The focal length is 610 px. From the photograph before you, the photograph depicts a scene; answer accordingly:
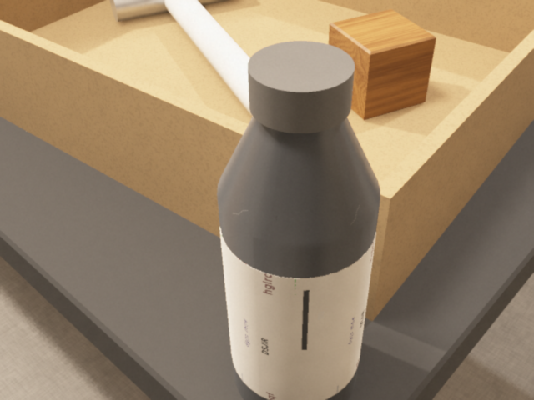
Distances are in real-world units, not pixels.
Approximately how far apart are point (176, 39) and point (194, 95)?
0.094 metres

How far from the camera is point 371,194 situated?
188mm

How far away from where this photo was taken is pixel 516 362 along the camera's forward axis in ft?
3.905

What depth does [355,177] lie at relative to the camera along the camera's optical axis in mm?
181

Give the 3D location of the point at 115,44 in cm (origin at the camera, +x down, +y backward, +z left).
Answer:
(-12.9, -50.2, 12.5)

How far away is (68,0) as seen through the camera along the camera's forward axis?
0.541 metres

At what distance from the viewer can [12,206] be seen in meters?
0.351

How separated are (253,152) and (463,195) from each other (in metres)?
0.190

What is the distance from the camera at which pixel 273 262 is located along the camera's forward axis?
185 millimetres

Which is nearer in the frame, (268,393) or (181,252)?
(268,393)

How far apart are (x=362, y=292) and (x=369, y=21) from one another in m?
0.254

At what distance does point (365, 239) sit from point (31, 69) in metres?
0.257

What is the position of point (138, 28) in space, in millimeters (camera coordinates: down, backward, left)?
(-148, -524, 111)

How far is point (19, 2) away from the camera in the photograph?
505 millimetres

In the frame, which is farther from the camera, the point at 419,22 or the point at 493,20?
the point at 419,22

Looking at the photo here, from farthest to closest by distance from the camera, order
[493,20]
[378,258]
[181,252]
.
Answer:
[493,20], [181,252], [378,258]

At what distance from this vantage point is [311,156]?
0.172 meters
